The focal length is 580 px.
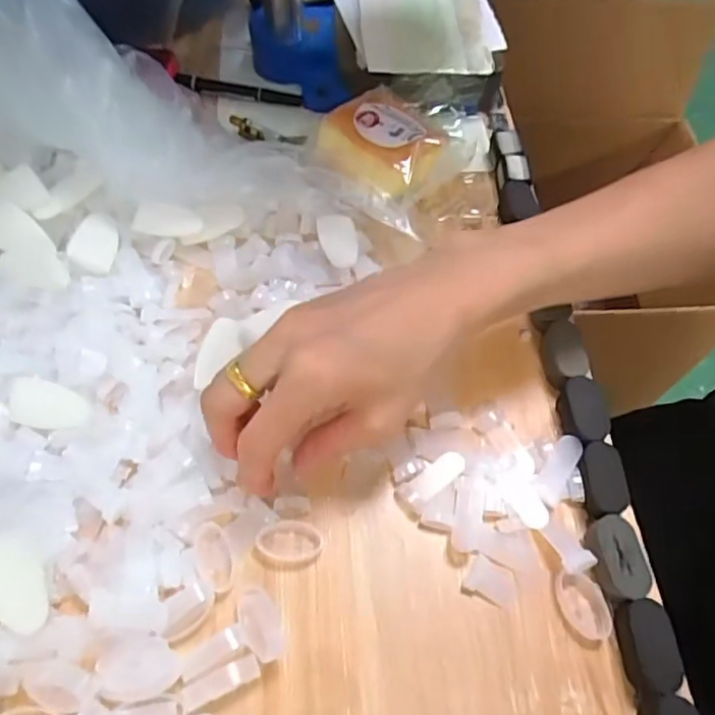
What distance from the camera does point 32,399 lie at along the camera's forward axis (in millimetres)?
302

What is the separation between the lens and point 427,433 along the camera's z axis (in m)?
0.32

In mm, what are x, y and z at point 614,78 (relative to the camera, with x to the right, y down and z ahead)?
(404, -437, 916)

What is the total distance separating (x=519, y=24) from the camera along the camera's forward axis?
78.7 centimetres

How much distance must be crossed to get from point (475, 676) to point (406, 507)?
8.2cm

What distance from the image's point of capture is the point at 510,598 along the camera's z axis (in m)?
0.28

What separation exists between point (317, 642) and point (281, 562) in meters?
0.04

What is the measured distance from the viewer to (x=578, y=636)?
276 mm

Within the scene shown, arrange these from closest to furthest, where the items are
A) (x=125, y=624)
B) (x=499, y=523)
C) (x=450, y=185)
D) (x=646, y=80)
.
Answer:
1. (x=125, y=624)
2. (x=499, y=523)
3. (x=450, y=185)
4. (x=646, y=80)

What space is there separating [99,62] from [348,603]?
316 mm

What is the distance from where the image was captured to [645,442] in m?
0.42

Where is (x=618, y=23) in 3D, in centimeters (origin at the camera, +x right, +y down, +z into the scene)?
(36.7, -46.9, 82.0)

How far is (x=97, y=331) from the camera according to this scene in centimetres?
32.7

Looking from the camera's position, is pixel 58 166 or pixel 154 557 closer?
pixel 154 557

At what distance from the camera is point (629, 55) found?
34.85 inches

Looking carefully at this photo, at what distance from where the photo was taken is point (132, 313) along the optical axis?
0.35 metres

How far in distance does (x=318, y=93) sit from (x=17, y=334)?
27.6 cm

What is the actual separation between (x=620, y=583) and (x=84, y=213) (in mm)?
367

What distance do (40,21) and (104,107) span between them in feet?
0.16

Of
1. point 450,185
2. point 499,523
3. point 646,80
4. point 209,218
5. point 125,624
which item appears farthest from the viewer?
point 646,80

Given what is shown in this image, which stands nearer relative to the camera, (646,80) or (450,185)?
(450,185)

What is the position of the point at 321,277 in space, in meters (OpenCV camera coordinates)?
(-0.023, -0.050, 0.367)

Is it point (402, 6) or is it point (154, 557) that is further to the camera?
point (402, 6)
